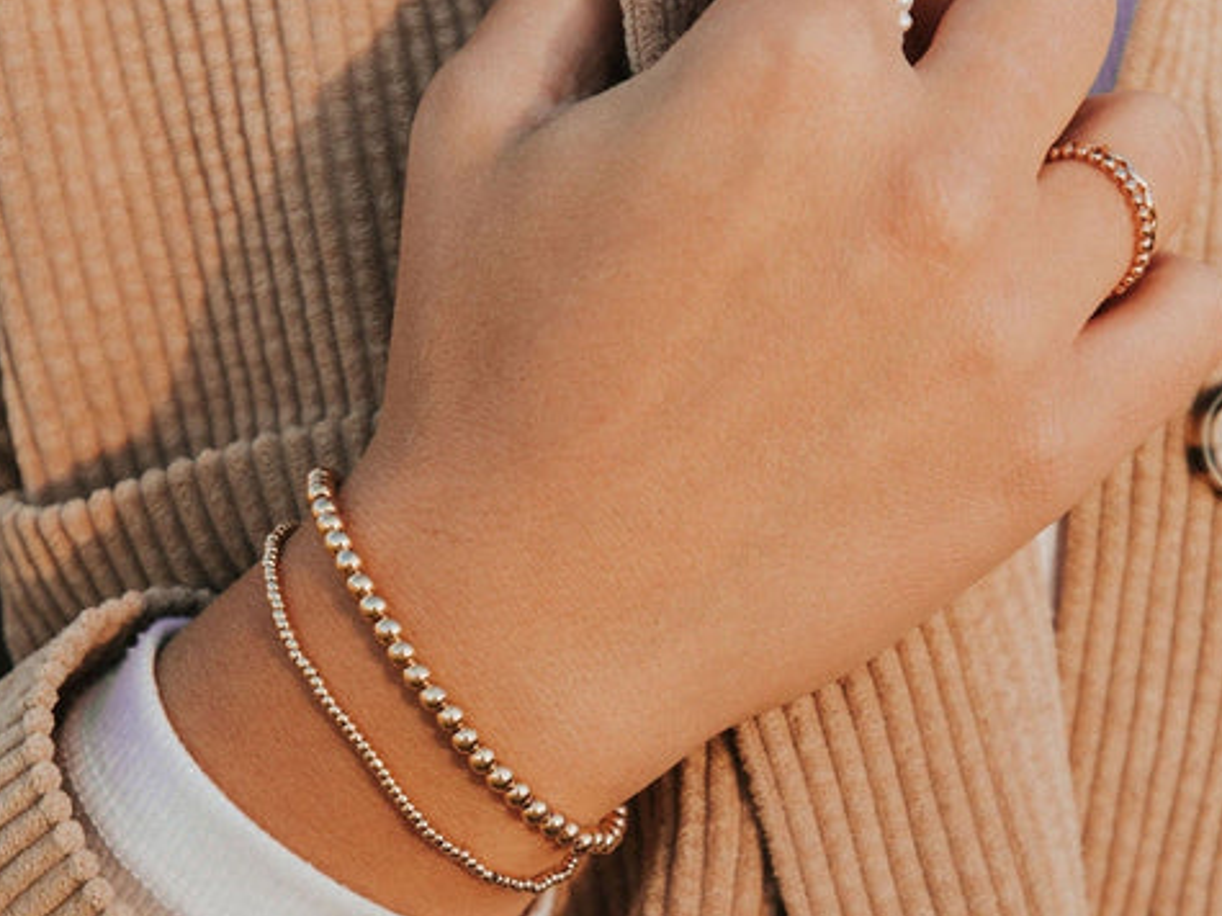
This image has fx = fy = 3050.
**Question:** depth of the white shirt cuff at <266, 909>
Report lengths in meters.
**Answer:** About 0.395 m.

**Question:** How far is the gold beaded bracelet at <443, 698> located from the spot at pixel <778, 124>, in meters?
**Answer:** About 0.083 m apart.

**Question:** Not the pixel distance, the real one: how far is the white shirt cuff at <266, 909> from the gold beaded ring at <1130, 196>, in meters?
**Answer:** Estimated: 0.146 m.

